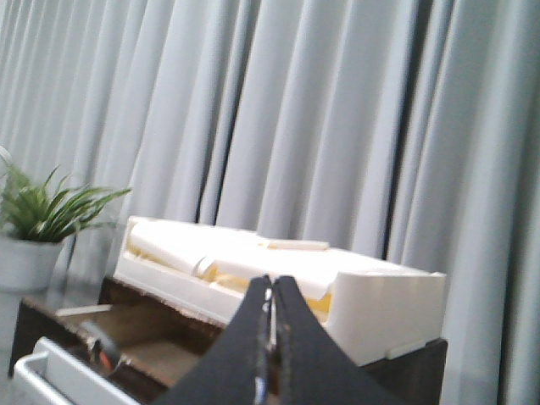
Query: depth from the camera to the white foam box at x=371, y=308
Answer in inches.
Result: 13.4
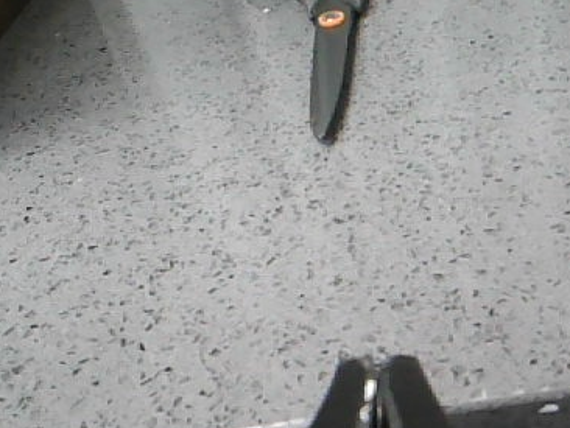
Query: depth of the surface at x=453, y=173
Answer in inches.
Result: 9.0
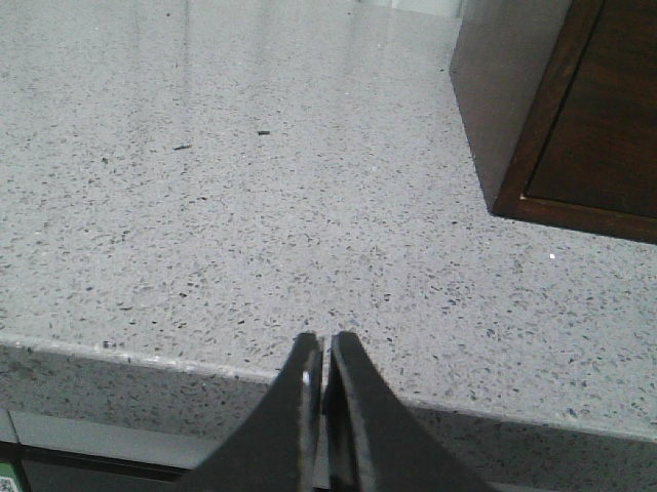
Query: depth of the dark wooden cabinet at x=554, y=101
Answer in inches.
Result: 9.1
